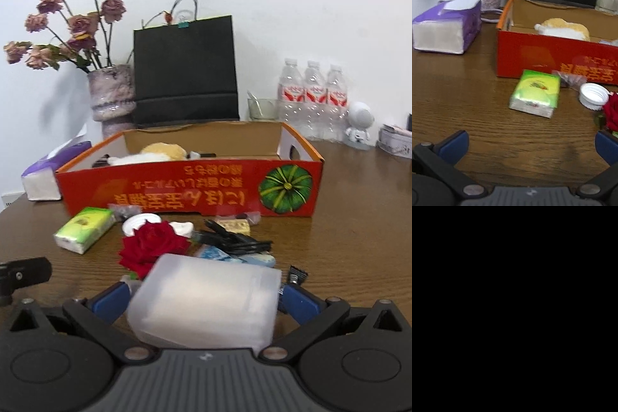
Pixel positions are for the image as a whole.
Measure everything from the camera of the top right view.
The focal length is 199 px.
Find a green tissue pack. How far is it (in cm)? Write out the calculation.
Location: (535, 93)
Edges: (515, 88), (558, 98)
Size in the image = √((558 − 515)² + (98 − 88)²) = 44 px
Actual size ≈ 5.2 cm
Distance from the camera = focal length × actual size / size in the image = 199 × 5.2 / 44 = 23.5 cm
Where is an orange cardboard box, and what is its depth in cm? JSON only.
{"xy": [523, 58], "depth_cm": 26.5}
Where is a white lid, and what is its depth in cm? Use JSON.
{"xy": [594, 95], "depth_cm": 24.7}
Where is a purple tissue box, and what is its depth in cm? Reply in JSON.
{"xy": [446, 29], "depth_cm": 29.7}
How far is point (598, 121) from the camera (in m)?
0.23
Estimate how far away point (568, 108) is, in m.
0.25
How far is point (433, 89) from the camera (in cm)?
24.4
